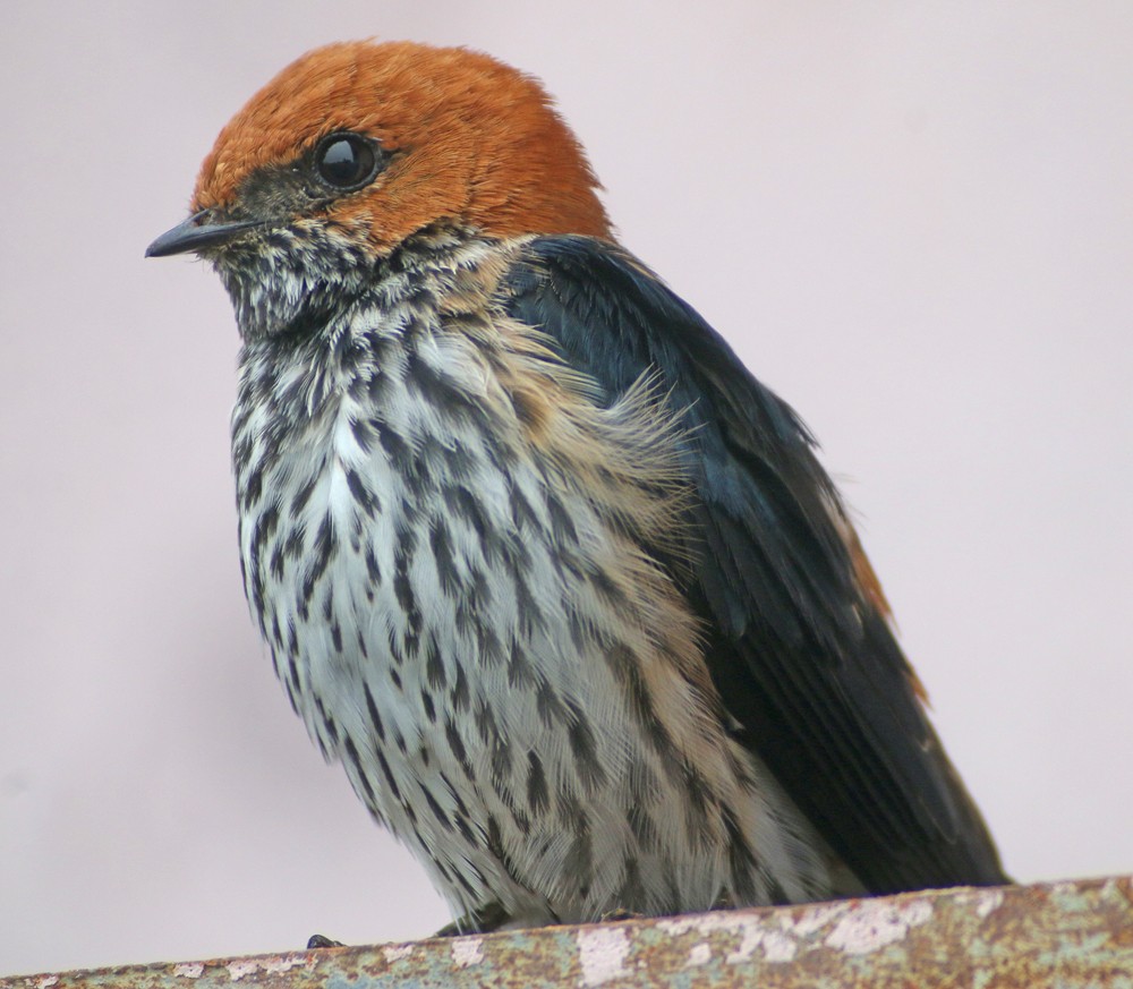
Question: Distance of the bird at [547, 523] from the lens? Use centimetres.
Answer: 15.0 centimetres

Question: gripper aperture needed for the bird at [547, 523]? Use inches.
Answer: 1.6 inches

